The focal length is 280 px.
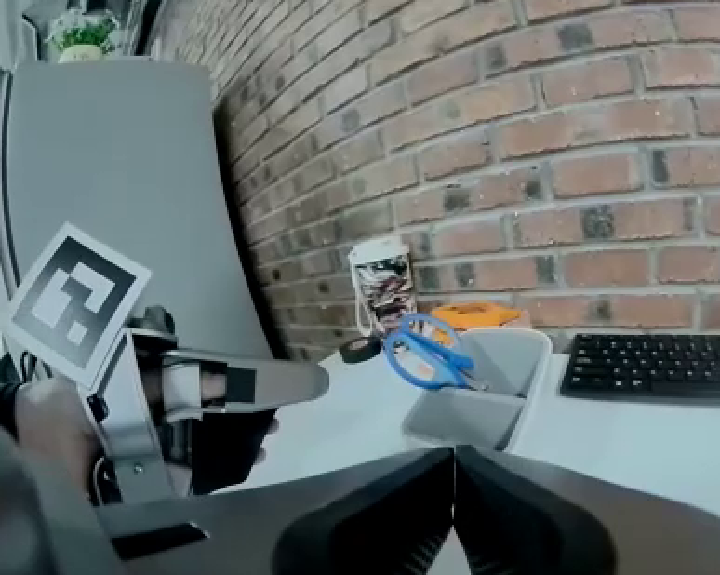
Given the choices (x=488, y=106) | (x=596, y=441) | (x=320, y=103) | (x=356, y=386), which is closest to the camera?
(x=596, y=441)

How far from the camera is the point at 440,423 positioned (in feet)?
0.669

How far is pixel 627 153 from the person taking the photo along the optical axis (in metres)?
0.205

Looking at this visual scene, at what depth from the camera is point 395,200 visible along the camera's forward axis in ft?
1.480

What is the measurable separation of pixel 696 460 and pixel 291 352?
2.971 ft

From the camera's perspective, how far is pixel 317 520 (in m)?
0.056

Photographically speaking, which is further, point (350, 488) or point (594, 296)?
point (594, 296)

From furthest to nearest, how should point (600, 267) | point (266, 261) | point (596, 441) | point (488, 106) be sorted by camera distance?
point (266, 261)
point (488, 106)
point (600, 267)
point (596, 441)

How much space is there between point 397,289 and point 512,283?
0.168m

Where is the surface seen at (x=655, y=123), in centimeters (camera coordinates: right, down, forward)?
(29.9, -19.5, 17.3)

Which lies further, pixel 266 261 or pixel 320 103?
pixel 266 261

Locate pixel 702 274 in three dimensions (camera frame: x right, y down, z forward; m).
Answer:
(0.378, -0.025, 0.166)

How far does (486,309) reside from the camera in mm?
335

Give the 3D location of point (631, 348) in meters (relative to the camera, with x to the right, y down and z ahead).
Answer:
(0.298, 0.068, 0.213)

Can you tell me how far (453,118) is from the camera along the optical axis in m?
0.346

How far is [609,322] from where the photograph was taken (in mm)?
263

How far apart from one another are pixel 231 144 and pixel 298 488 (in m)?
0.916

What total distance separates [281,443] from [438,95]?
498 mm

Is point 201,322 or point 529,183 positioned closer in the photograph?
point 529,183

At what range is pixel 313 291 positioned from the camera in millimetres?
683

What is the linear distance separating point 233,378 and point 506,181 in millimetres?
356

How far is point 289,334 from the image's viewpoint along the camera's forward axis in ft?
2.745

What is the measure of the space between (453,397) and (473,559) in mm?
142
